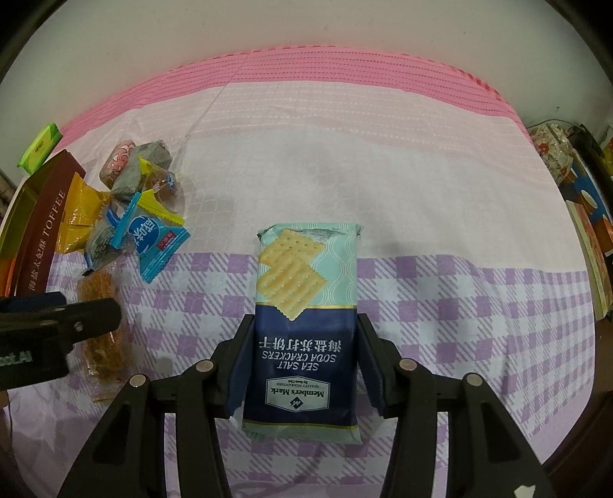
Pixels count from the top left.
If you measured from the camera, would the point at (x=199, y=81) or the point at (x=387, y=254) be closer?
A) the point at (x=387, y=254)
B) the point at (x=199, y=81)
A)
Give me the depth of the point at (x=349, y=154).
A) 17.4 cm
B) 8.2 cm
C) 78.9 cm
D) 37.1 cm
A)
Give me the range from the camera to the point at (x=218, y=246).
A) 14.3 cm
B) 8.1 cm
A)
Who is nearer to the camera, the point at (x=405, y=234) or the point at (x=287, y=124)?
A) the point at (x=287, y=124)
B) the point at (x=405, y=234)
B)
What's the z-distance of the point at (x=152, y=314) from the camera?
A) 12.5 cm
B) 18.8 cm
A)
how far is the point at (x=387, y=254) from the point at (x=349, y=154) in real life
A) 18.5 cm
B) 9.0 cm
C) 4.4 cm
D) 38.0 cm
B)
